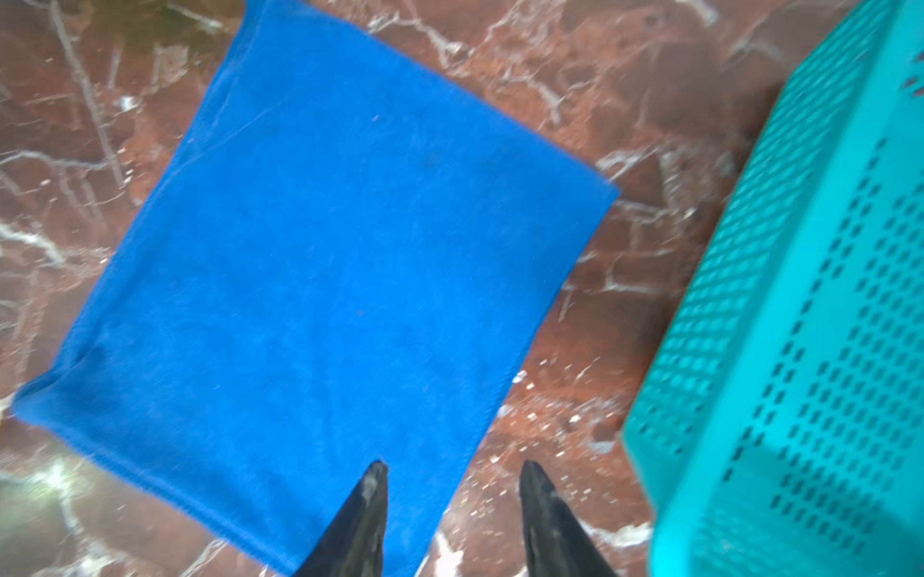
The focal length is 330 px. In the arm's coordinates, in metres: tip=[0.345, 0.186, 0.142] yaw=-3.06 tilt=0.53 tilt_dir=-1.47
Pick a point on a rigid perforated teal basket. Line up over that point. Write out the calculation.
Rigid perforated teal basket: pixel (799, 299)
Where the gripper would land: (449, 380)
Gap right in the image ≈ 0.133 m
Gap up in the image ≈ 0.049 m
Image right, in the arm's axes = (cos(yaw), sin(yaw)) = (cos(-3.06), sin(-3.06)) = (-0.997, -0.082)
Image up, in the arm's axes = (-sin(yaw), cos(yaw)) = (0.082, -0.997)
Move = gap right × image right + gap up × image up = 0.133 × (-0.997, -0.082) + 0.049 × (0.082, -0.997) = (-0.129, -0.060) m
Goal = tip + move = (0.345, 0.186) + (-0.129, -0.060) = (0.216, 0.126) m
Distance to move = √((-0.129)² + (-0.060)²) = 0.142 m
Lined up already (within 0.02 m)? 0.142 ≥ 0.02, so no
